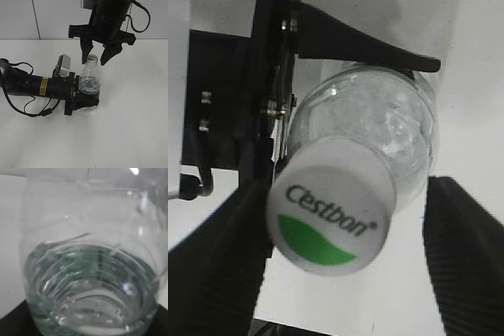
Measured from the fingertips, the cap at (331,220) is 1.4 centimeters away.
